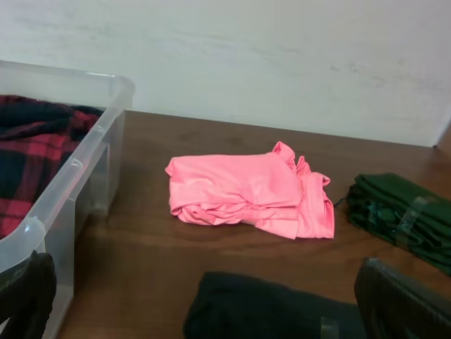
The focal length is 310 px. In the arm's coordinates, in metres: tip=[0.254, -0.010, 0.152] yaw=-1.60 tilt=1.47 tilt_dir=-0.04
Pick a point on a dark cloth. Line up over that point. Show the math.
Dark cloth: pixel (243, 307)
Going straight down, the gripper lands: below the image
Offset right in the image ~ 0.044 m
Offset up in the image ~ 0.094 m
Image right, in the arm's axes = (cos(yaw), sin(yaw)) = (cos(-1.60), sin(-1.60)) = (-0.029, -1.000)
Image up, in the arm's axes = (-sin(yaw), cos(yaw)) = (1.000, -0.029)
Move = offset right * image right + offset up * image up = 0.044 * (-0.029, -1.000) + 0.094 * (1.000, -0.029) = (0.093, -0.047) m
Target = tip + move = (0.254, -0.010) + (0.093, -0.047) = (0.347, -0.057) m
Distance to move = sqrt(0.093**2 + (-0.047)**2) = 0.104 m
Lined up to begin with (within 0.02 m)? 0.104 >= 0.02, so no
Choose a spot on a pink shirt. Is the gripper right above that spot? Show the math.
Pink shirt: pixel (262, 191)
Going straight down, the gripper lands: below the image
Offset right in the image ~ 0.076 m
Offset up in the image ~ 0.230 m
Image right, in the arm's axes = (cos(yaw), sin(yaw)) = (cos(-1.60), sin(-1.60)) = (-0.029, -1.000)
Image up, in the arm's axes = (-sin(yaw), cos(yaw)) = (1.000, -0.029)
Move = offset right * image right + offset up * image up = 0.076 * (-0.029, -1.000) + 0.230 * (1.000, -0.029) = (0.228, -0.083) m
Target = tip + move = (0.254, -0.010) + (0.228, -0.083) = (0.482, -0.093) m
Distance to move = sqrt(0.228**2 + (-0.083)**2) = 0.243 m
Lined up (within 0.02 m)? 0.243 >= 0.02, so no
